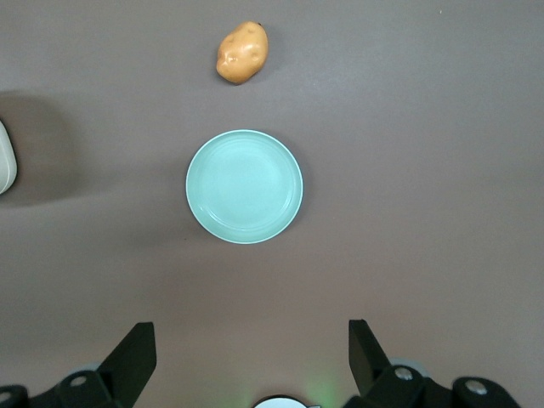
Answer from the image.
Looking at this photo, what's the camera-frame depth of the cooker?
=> 52 centimeters
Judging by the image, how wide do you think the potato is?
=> 9 centimeters
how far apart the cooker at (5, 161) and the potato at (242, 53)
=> 41 centimeters
